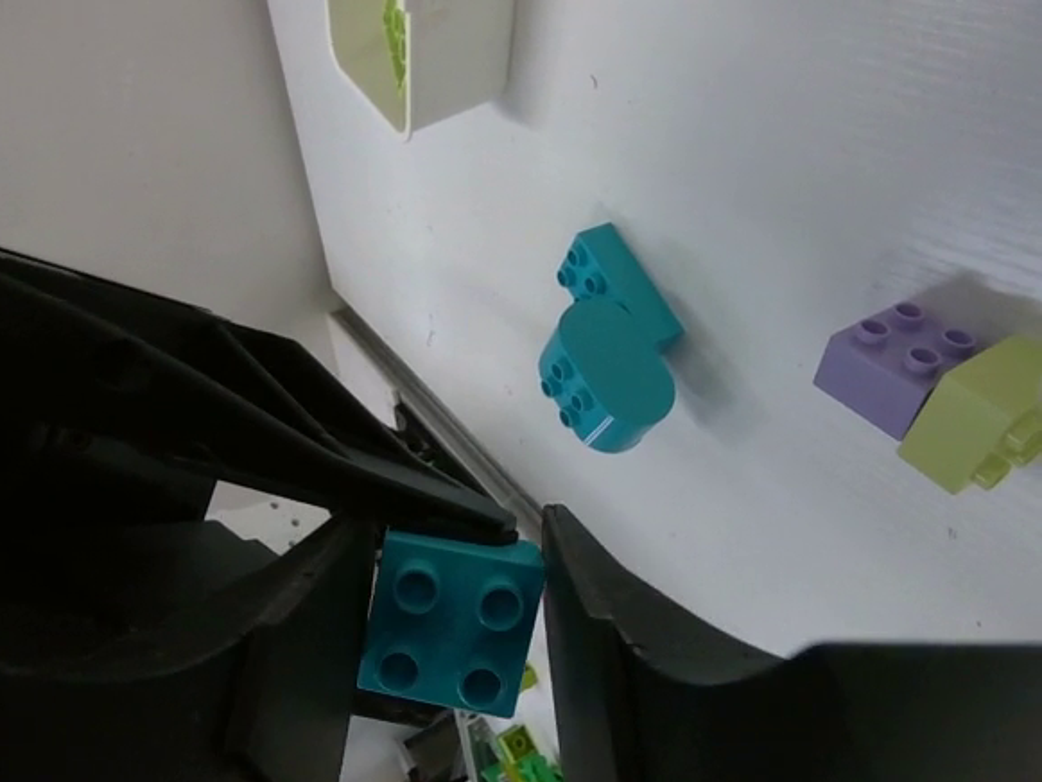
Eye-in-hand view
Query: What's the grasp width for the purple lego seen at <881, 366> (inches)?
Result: 1.1 inches
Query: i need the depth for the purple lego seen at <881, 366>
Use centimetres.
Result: 19.6 centimetres
